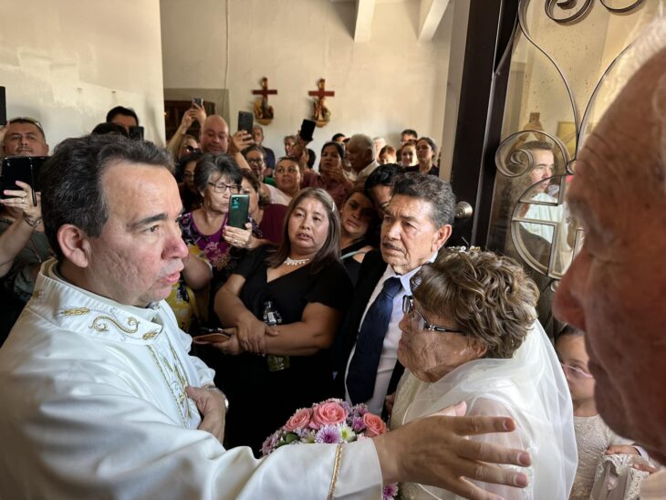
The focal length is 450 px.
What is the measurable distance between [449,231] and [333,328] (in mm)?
803

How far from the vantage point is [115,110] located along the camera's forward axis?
4504 mm

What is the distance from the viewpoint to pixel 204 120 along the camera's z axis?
4867 mm

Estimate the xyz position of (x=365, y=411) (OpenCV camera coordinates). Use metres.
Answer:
(0.11, 0.57, 1.57)

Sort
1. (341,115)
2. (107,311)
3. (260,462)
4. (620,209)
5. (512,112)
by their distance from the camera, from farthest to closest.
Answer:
1. (341,115)
2. (512,112)
3. (107,311)
4. (260,462)
5. (620,209)

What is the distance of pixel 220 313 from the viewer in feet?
8.59

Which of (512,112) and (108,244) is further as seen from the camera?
(512,112)

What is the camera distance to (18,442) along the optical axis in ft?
3.40

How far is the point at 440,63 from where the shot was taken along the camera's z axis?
10609 mm

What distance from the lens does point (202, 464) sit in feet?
3.13

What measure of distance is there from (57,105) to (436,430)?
4912 mm

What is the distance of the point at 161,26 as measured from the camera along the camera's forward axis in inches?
422

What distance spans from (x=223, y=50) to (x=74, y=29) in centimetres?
673

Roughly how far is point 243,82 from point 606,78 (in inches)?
414

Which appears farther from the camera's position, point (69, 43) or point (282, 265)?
point (69, 43)

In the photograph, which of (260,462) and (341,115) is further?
(341,115)

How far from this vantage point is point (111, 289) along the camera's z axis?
1.35 metres

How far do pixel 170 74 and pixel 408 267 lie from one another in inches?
420

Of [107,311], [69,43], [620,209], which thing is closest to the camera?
[620,209]

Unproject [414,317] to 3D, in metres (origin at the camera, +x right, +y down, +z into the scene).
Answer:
(0.29, 0.24, 1.57)

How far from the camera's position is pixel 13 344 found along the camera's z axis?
1164 millimetres

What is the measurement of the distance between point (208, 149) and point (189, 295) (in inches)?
89.4

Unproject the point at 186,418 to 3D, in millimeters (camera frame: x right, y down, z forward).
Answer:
(-497, 572, 1512)
